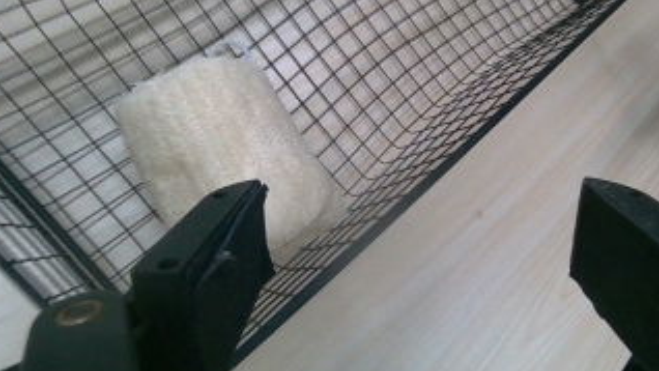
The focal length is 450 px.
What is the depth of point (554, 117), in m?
0.313
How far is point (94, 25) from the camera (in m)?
0.200
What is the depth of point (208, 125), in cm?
15.7
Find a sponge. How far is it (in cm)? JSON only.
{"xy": [222, 152], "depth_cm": 15.6}
